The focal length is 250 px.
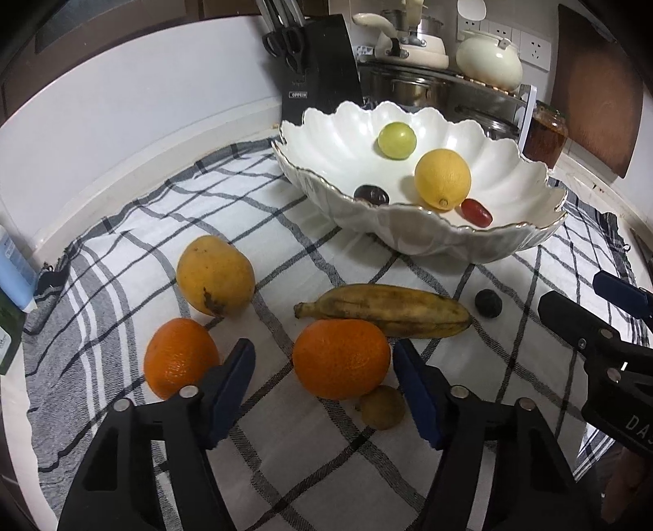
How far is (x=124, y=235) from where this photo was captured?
0.224m

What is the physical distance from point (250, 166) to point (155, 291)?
0.683 feet

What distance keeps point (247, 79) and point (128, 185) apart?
27.7 cm

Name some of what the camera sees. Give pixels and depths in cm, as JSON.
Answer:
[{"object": "checked cloth", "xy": [286, 449], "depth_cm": 10.5}]

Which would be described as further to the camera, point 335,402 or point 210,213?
point 210,213

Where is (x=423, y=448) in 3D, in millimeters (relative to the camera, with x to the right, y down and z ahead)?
(52, 89, 101)

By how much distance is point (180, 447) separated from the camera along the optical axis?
1.89 inches

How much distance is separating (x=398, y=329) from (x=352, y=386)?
0.045 metres

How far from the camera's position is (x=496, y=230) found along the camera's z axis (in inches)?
4.20

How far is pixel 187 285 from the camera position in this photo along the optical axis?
139mm

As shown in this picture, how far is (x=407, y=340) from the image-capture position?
10.7cm

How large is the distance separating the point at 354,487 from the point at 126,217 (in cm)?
36.2

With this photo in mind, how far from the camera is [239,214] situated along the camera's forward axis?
0.231 meters

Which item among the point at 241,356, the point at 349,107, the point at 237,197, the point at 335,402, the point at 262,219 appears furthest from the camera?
the point at 349,107

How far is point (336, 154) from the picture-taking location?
0.885 feet

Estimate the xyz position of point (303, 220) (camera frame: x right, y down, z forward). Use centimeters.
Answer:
(-1.8, -5.0, 21.8)

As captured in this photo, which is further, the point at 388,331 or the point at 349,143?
the point at 349,143

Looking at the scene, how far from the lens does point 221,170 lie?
299mm
